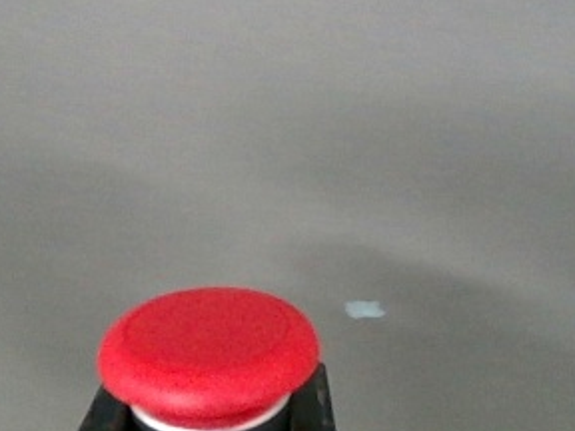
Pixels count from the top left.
> Need depth of the surface at [444, 70] from the camera. Roughly is fine.
Maybe 23 cm.
> Is the distance from the camera to the surface at [520, 30] smaller than the distance from the camera to the red button @ [210, 354]? Not visible? Then just say "skip".
no
> What's the depth of the surface at [466, 38] in this frame? Roughly is fine.
About 23 cm from the camera.
